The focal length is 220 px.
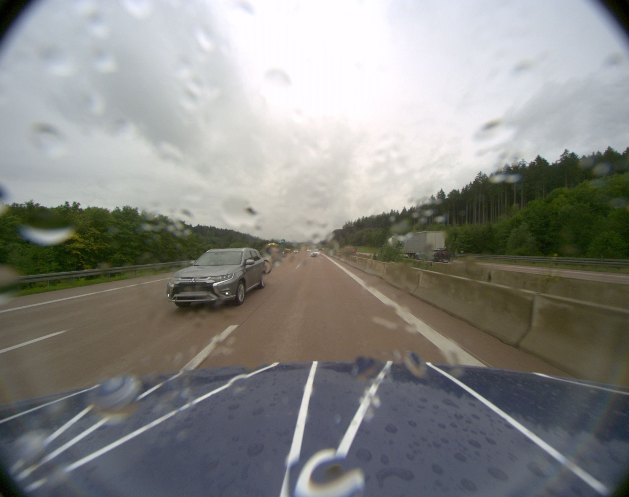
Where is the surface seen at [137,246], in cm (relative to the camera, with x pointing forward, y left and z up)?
(4950, 4002, 107)

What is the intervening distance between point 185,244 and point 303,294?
68547 mm

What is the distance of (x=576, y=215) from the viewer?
115 feet

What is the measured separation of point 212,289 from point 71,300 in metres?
7.43

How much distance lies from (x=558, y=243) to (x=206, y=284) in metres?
54.8

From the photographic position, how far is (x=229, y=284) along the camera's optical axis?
19.2 ft

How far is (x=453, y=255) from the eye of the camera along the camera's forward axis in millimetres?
18368

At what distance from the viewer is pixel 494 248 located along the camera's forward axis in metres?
52.5

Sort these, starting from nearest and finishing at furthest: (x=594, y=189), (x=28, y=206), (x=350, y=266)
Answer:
1. (x=350, y=266)
2. (x=28, y=206)
3. (x=594, y=189)

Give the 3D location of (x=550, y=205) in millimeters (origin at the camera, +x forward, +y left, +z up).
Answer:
(41123, -43795, 8416)

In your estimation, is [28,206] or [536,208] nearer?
[28,206]

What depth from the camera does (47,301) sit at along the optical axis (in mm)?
8311

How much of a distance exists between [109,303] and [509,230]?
6049cm

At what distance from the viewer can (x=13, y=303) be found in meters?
8.18

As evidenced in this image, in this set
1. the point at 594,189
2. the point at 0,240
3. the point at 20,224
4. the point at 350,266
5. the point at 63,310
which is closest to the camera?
the point at 63,310

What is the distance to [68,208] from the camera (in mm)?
41339

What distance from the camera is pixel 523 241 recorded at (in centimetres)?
4081

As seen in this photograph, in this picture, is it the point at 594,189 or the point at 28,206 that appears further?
the point at 594,189

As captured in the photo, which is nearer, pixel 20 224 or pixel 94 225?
pixel 20 224

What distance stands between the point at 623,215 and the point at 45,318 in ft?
168

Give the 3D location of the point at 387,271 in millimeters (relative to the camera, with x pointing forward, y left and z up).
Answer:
(9680, -3141, -909)

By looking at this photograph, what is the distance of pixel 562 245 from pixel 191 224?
8528cm

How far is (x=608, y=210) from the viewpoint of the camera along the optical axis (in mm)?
35032
